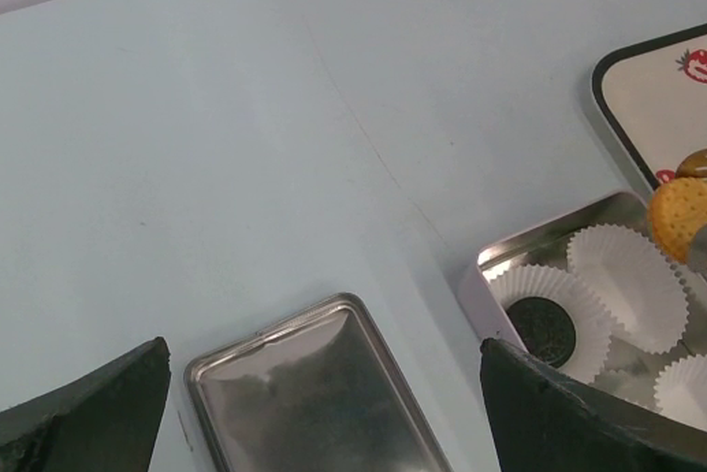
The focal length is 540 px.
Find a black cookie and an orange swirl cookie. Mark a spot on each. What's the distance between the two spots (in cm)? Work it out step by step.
Black cookie: at (544, 324), depth ≈ 32.4 cm
Orange swirl cookie: at (684, 204), depth ≈ 26.7 cm
Gap across the image ≈ 8.0 cm
Depth gap = 32.4 − 26.7 = 5.7 cm
Straight-line distance = √(gap across the image² + depth gap²) = √(8.0² + 5.7²) = 9.8 cm
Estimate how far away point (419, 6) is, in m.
0.440
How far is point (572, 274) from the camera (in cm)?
32.3
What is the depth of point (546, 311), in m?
0.326
